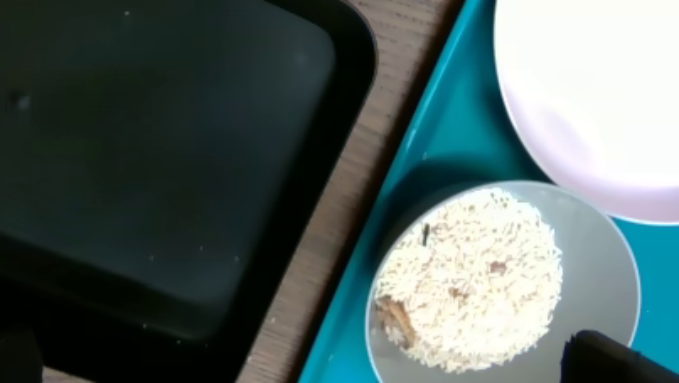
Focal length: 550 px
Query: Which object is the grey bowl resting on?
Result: The teal tray
Query: I need to know which of the rice bowl at (502,301) and the black tray at (16,107) is farther from the camera.
Result: The rice bowl.
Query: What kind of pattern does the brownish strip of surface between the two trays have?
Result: Wood grain
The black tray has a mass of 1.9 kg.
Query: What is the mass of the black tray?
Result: 1.9 kg
Query: Estimate the distance between the camera and the point at (674,39).
Result: ~10.3 inches.
Query: Work out how far the point at (674,39) is from the rice bowl at (502,301).
Result: ~5.8 inches.
Query: At what distance from the camera does the point at (261,186) appear?
Result: ~10.1 inches.
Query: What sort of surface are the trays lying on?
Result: They are lying on a brownish surface that looks like wood.
